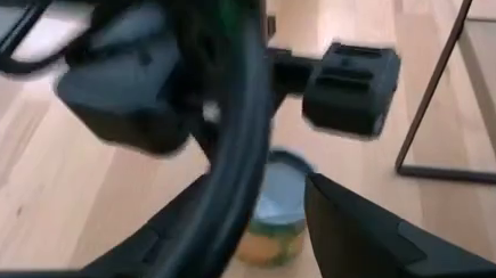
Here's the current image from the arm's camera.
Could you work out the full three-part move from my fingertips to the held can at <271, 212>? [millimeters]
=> Right 17 mm, then down 81 mm, then forward 116 mm.
